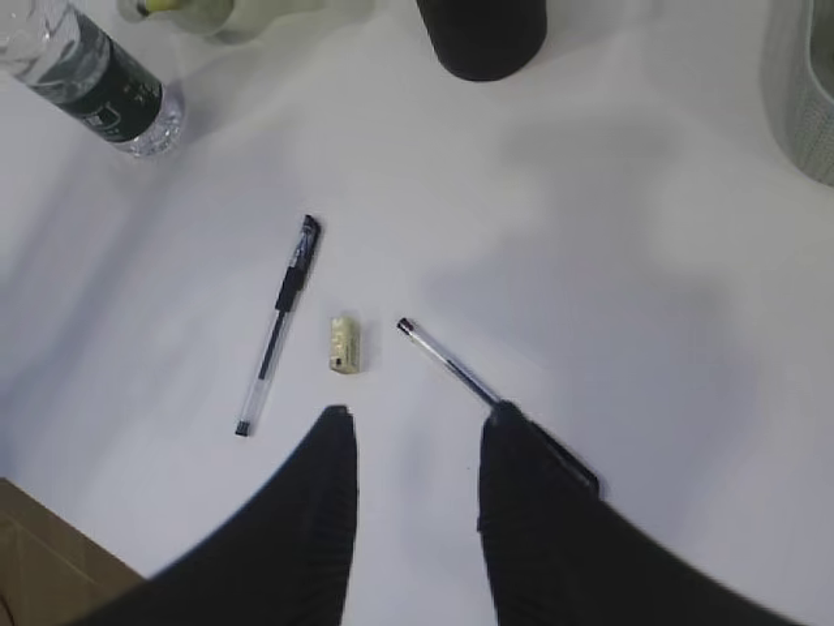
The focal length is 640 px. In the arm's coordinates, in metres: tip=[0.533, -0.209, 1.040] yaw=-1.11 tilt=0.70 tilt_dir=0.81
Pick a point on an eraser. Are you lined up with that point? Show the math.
Eraser: at (345, 344)
Spot straight below the gripper: (532, 427)
Error right in the image ≈ -0.109 m
Error up in the image ≈ 0.051 m
Image right, in the arm's axes = (cos(yaw), sin(yaw)) = (cos(-1.11), sin(-1.11)) = (0.445, -0.896)
Image up, in the arm's axes = (-sin(yaw), cos(yaw)) = (0.896, 0.445)
Move = error right · image right + error up · image up = -0.109 · (0.445, -0.896) + 0.051 · (0.896, 0.445) = (-0.003, 0.120) m
Goal = tip + move = (0.533, -0.209) + (-0.003, 0.120) = (0.530, -0.089) m
Length of the move = √((-0.003)² + 0.120²) = 0.120 m
Lined up (within 0.02 m)? 0.120 ≥ 0.02, so no
